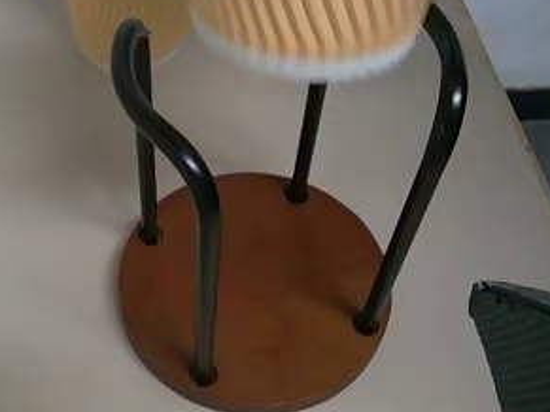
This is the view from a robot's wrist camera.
Question: Is the spot at 499,324 nearer the camera than the spot at 237,354 is? Reply YES or NO.
Answer: YES

Question: How much distance separates the camera from the spot at 305,293 (inches)? A rough figure will do.
Answer: Its depth is about 12 in.

Question: Would the spot at 267,210 be farther from the viewpoint than the spot at 284,23? Reply YES or NO.
Answer: YES

Question: Farther one, the spot at 19,182 or the spot at 161,127?
Answer: That's the spot at 19,182.

